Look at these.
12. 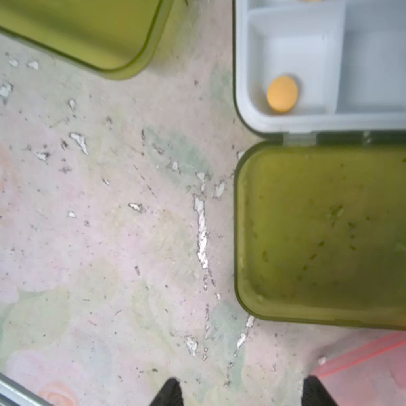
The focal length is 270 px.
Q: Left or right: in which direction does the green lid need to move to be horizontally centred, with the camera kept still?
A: left
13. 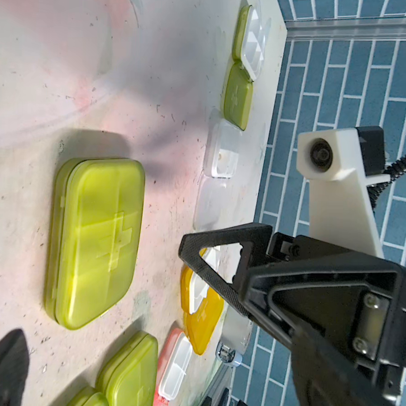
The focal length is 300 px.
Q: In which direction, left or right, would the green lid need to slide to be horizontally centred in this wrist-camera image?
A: right
